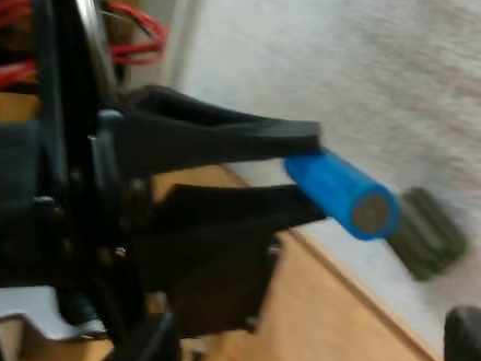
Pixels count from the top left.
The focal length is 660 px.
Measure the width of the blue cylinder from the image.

Maybe 1.7 cm.

